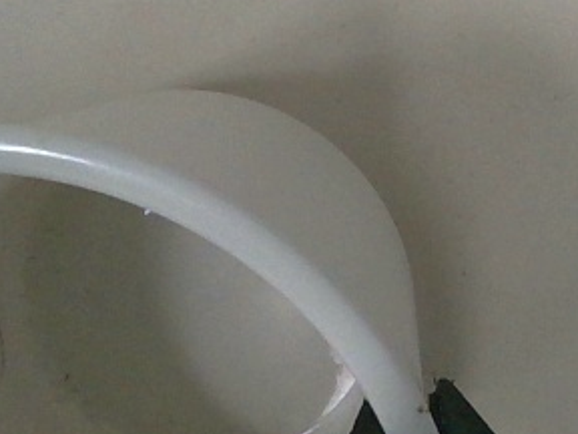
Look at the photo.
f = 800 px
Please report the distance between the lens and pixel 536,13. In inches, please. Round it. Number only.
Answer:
6
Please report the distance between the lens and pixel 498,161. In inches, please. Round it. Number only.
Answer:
6
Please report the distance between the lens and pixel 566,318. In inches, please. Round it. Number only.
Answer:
6
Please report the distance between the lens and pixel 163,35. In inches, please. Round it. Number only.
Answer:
6
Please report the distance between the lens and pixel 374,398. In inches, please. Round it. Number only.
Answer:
3
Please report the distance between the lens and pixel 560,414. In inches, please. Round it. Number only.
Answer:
7
